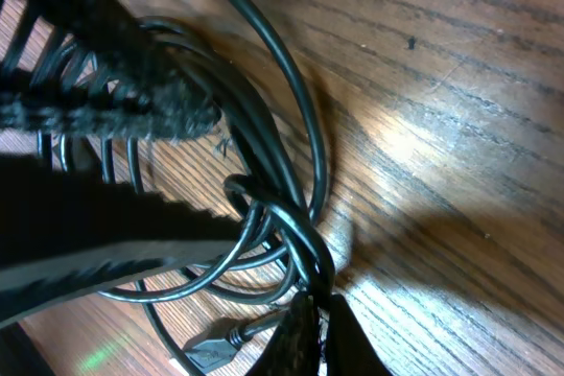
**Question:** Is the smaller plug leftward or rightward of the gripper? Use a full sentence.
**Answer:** Aligning the TCP with the smaller plug requires a shift to the left.

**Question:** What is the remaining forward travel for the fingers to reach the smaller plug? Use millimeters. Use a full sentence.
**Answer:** The gripper's remaining advance to be level with the smaller plug is 37 millimetres.

